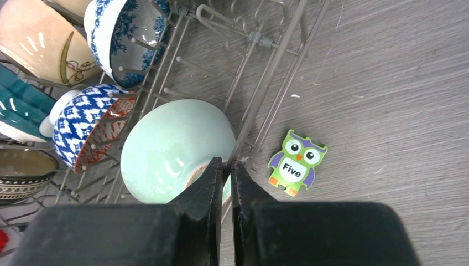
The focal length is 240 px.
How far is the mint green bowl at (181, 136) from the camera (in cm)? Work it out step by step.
Real span ≈ 10.3 cm
Edge pixels: (124, 182), (221, 112)
Span in the image = √((221 - 124)² + (182 - 112)²) = 120 px
Distance = focal length × real span / span in the image = 240 × 10.3 / 120 = 20.6 cm
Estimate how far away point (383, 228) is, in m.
0.033
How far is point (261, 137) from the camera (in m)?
0.295
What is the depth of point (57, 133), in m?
0.238
